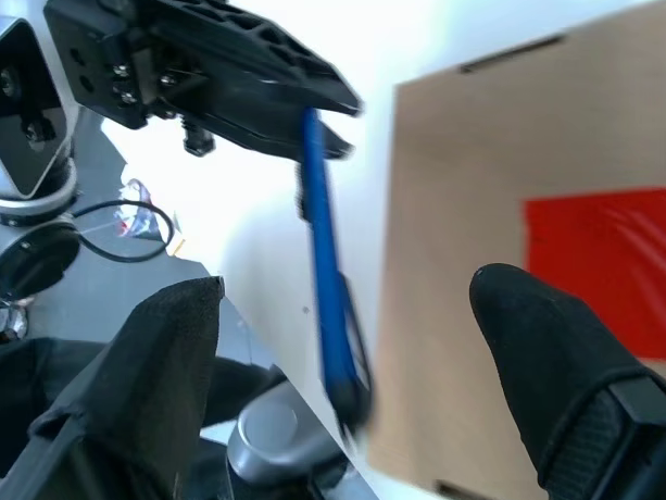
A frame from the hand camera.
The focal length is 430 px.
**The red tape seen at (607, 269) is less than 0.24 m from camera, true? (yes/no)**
yes

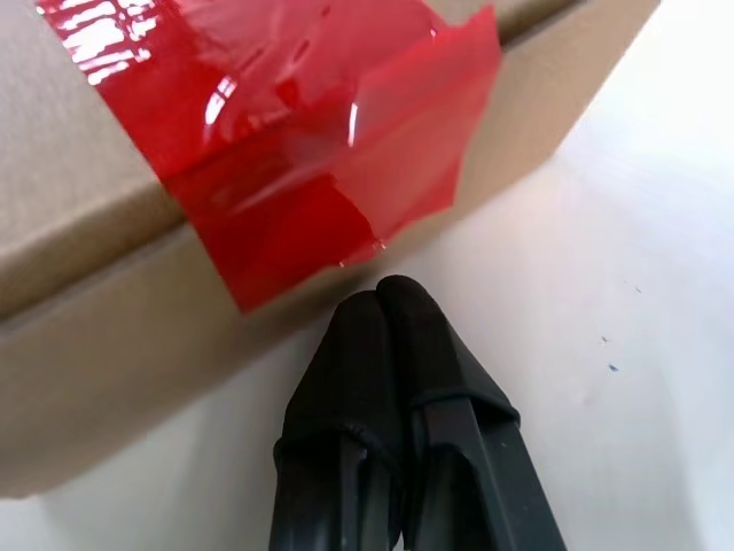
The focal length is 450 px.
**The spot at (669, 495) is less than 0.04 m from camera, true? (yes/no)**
no

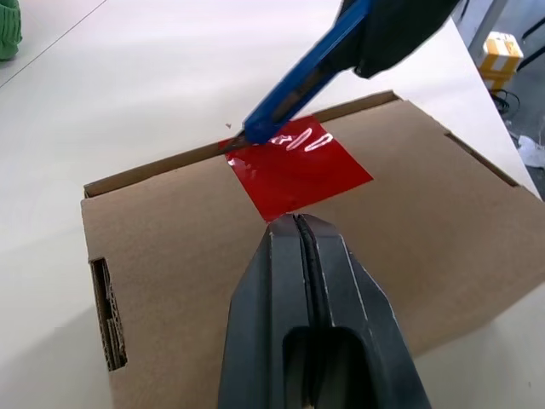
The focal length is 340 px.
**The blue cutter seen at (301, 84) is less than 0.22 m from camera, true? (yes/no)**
yes

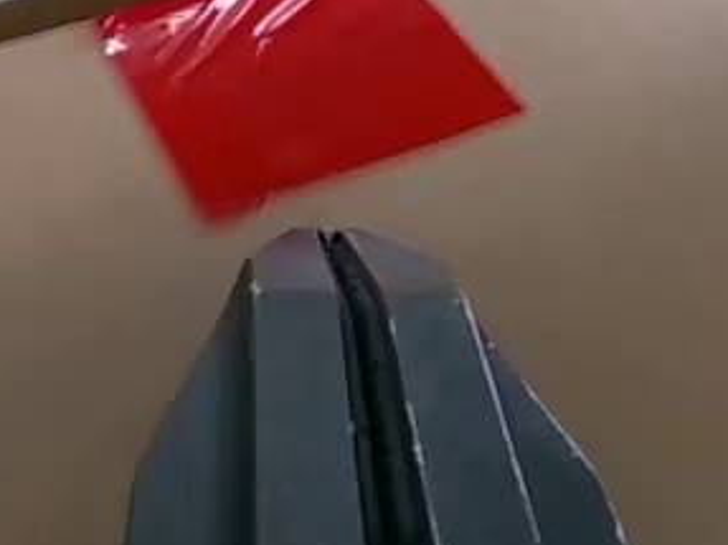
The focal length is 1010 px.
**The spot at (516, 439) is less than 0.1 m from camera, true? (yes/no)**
yes

